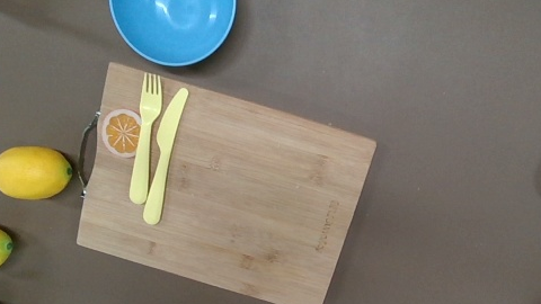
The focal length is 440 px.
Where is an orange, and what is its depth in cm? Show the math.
Location: (122, 123)
Edge pixels: (116, 155), (123, 109)
Size in pixels = sqrt((123 - 116)**2 + (155 - 109)**2) = 47 px
Actual size ~ 5.7 cm
Distance from the camera = focal length * actual size / size in pixels = 440 * 5.7 / 47 = 53.4 cm
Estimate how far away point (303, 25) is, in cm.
50.6
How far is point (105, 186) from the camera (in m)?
0.549
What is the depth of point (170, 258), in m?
0.568
